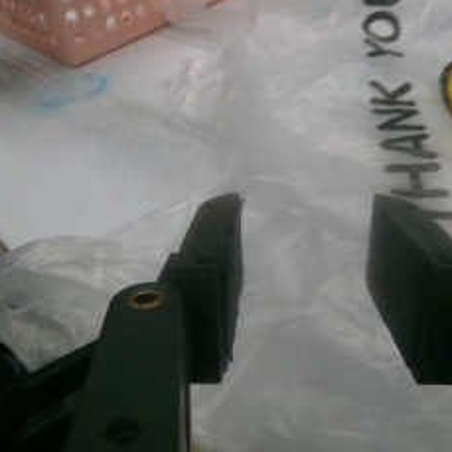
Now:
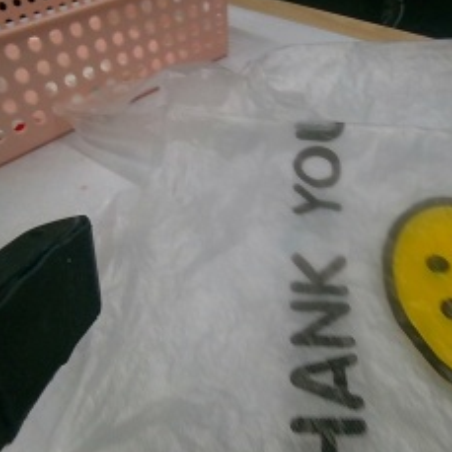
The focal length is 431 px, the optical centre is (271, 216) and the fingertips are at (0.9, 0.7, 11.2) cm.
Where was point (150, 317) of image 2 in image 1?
[268, 119]
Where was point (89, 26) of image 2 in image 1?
out of view
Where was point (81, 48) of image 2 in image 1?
out of view
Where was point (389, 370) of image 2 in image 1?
out of view
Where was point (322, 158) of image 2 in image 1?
[386, 21]
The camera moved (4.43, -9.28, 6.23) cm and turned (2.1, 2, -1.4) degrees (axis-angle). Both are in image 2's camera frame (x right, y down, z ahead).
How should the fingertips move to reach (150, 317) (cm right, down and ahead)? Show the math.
In image 1: (268, 119)
Lens distortion: small
With the camera's turn undone = (268, 119) rotated by (-2.1, -2, 1.4) degrees = (255, 135)
Disparity in y = 135 - 317 = -182 px
Pixels from centre = 135 - 216 = -81 px
Depth = (focal length × move down - pixels from centre × move ahead) / disparity = (431 × (-9.28) - (-81) × 6.23) / (-182) = (-3999.68 - (-504.63)) / (-182) = -3495.05 / (-182) = 19.2 cm
Right of the camera = (x - centre x) × depth / focal length = (150 - 271) × 19.2 / 431 = -5.4 cm
Down from the camera = (y - centre y) × depth / focal length = (317 - 216) × 19.2 / 431 = 4.5 cm
From the fingertips = (right, down, depth) - fingertips = (-5.4, 4.5, 19.2) - (0.9, 0.7, 11.2) = (-6.3, 3.8, 8.0) cm
Between the fingers? no
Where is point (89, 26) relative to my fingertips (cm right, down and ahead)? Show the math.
In image 1: out of view, so can't triangulate
Depth ≈ 29.1 cm
Right of the camera ≈ -12.4 cm
Down from the camera ≈ -13.0 cm
From the fingertips = (right, down, depth) - fingertips = (-12.4, -13.0, 29.1) - (0.9, 0.7, 11.2) = (-13.3, -13.7, 17.9) cm
Between the fingers? no
